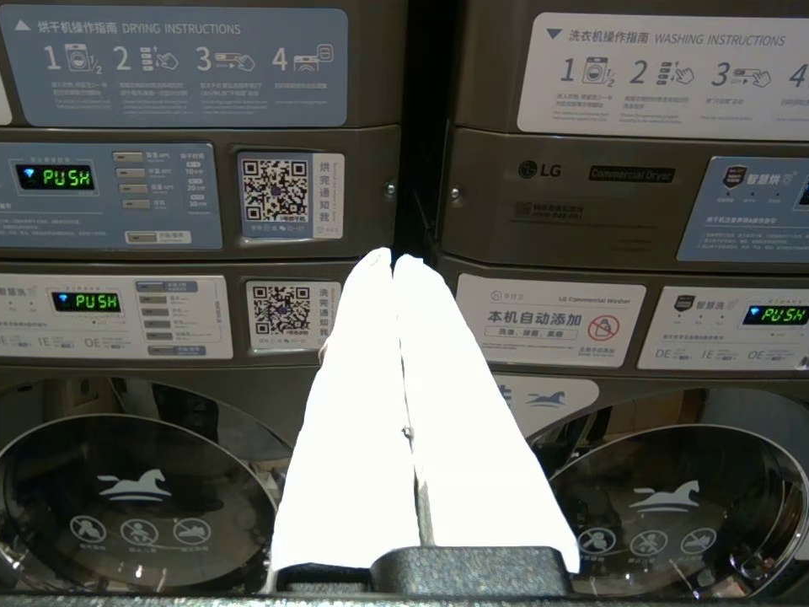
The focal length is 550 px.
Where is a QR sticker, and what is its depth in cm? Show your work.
Pixel: (271, 178)
Endpoints: (242, 189), (308, 190)
Size in pixels = sqrt((308 - 242)^2 + (190 - 189)^2) = 66 px
Actual size: about 6.3 cm
Depth = focal length * actual size / size in pixels = 550 * 6.3 / 66 = 52.5 cm
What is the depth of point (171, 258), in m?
0.564
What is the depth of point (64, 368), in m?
0.640
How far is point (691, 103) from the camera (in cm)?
47.2
